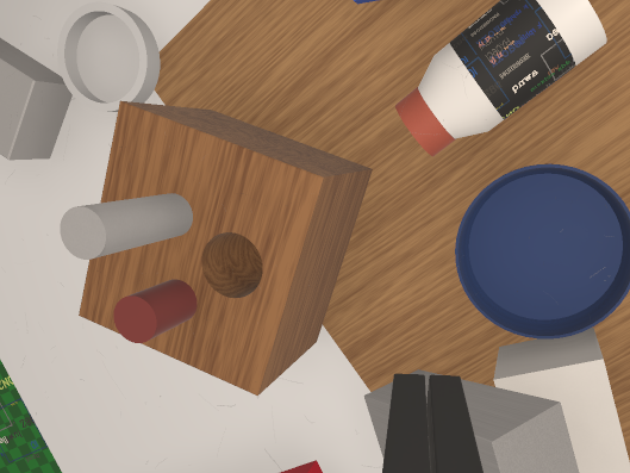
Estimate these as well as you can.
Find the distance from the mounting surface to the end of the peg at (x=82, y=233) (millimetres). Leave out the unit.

56

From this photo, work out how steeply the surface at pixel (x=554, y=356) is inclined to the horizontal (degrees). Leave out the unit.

90

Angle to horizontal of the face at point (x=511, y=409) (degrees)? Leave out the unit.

90

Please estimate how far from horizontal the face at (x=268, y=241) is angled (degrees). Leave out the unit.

0

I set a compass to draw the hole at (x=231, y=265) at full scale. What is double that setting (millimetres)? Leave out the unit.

29

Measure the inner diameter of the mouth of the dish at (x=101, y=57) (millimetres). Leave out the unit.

47

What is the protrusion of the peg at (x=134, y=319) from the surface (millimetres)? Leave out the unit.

31

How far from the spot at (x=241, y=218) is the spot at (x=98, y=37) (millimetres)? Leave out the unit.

167

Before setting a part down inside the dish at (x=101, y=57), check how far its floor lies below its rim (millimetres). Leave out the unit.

9

